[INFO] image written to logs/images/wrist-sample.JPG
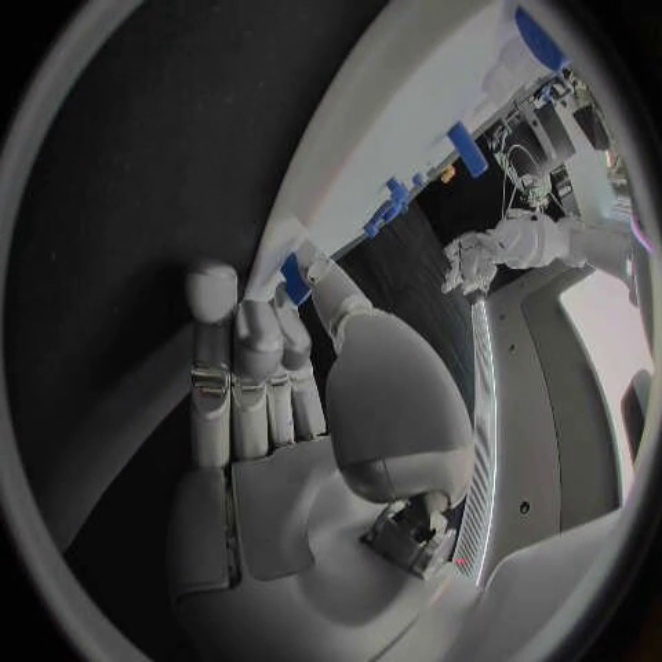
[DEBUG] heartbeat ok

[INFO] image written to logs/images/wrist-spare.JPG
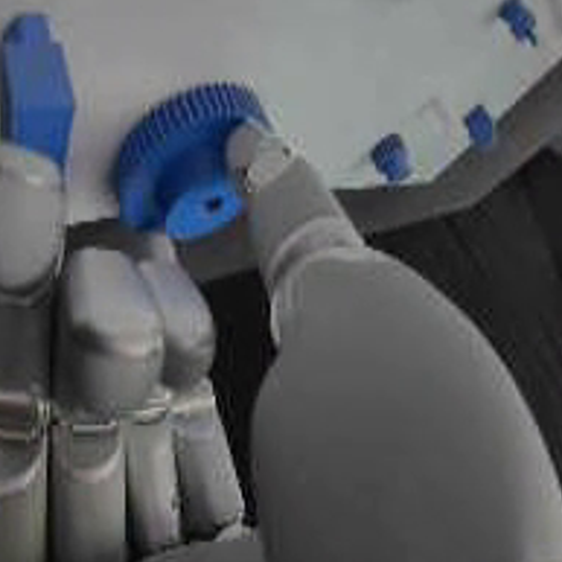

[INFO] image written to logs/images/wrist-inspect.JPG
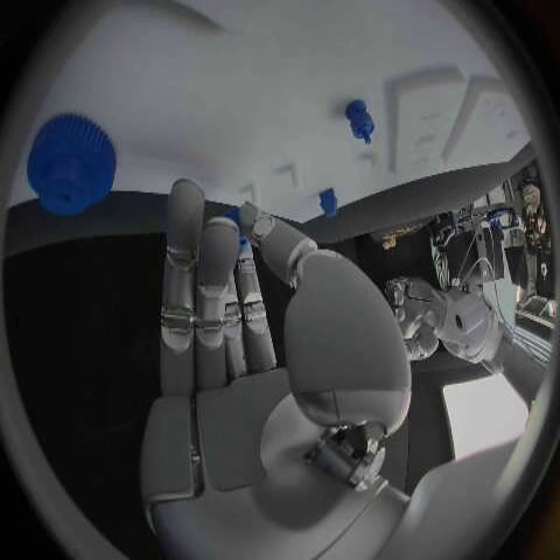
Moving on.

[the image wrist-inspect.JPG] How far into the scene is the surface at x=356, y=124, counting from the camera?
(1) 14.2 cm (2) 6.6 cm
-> (2)
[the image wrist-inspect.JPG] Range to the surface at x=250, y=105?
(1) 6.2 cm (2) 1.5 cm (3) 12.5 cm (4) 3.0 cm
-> (1)
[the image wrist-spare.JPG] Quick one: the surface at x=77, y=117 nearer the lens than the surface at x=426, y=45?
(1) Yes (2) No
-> (1)
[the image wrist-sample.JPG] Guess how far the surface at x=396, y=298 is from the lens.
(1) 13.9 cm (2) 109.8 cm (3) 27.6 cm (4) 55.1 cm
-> (2)
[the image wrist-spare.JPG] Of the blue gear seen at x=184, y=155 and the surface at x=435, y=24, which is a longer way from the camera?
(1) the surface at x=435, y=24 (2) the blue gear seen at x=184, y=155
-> (1)
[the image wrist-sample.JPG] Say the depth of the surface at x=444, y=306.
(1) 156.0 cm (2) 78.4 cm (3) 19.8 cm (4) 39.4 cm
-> (1)
